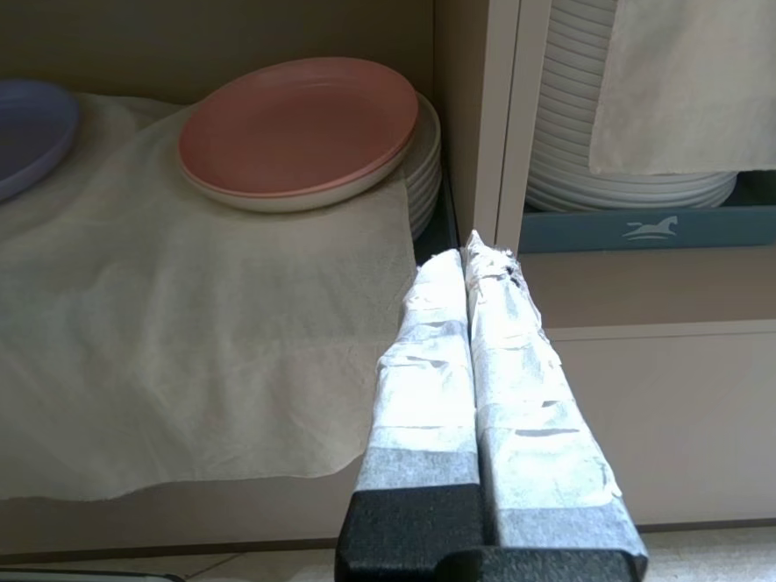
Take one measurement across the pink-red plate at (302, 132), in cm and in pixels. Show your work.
True size: about 18.2 cm
Opposite edges: (181, 134), (412, 131)
Size in pixels = sqrt((412 - 181)^2 + (134 - 131)^2) = 231 px
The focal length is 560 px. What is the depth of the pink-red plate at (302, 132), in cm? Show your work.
Distance = focal length * true size / size in pixels = 560 * 18.2 / 231 = 44.1 cm
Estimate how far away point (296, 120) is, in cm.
47.1
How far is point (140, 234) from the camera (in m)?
0.399
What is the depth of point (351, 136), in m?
0.440
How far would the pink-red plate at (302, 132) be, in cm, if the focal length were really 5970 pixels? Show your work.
Distance = focal length * true size / size in pixels = 5970 * 18.2 / 231 = 470.4 cm
